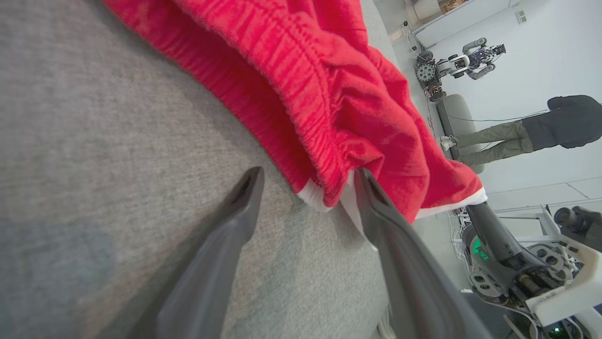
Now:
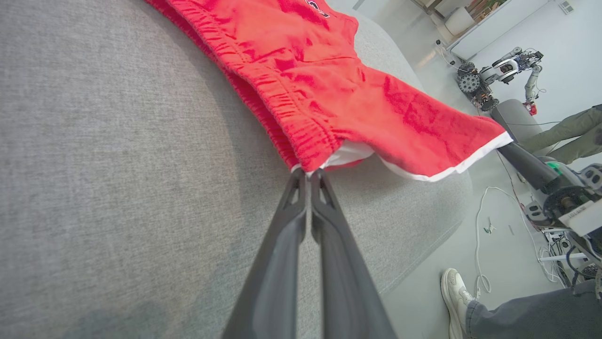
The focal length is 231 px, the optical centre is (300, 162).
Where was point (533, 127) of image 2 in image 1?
[468, 123]
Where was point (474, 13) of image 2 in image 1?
[441, 1]
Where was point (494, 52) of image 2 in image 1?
[451, 45]
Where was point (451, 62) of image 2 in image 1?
[413, 47]
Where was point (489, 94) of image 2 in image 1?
[439, 86]
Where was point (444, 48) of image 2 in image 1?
[410, 31]
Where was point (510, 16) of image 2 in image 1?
[474, 13]
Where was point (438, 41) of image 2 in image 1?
[406, 23]
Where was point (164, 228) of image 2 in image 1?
out of view
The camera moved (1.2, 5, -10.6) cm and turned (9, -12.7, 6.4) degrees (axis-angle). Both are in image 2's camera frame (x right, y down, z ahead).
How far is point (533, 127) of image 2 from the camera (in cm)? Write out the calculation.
Match in image 1: (468, 123)
Lens distortion: too large to triangulate
Depth by eye ≈ 233.1 cm
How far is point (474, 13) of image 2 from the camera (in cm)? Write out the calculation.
Match in image 1: (441, 1)
Lens distortion: too large to triangulate
Depth by eye ≈ 339.0 cm
